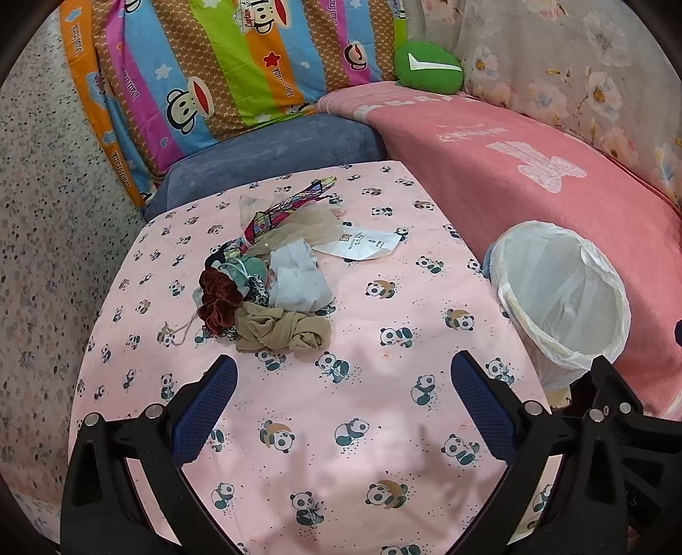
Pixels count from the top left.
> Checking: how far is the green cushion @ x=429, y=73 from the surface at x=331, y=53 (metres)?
My estimate is 0.477 metres.
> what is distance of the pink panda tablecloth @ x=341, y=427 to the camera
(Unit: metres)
I'd estimate 0.217 metres.
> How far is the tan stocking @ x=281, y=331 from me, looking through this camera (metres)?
Maybe 0.257 metres.
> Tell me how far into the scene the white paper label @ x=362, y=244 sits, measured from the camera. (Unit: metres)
0.357 metres from the camera.
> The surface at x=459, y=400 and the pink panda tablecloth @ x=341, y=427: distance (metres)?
approx 0.117 metres
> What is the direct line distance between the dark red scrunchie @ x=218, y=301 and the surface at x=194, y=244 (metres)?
~0.241 metres
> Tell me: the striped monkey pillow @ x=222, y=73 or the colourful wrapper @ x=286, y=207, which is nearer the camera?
The nearer one is the colourful wrapper.
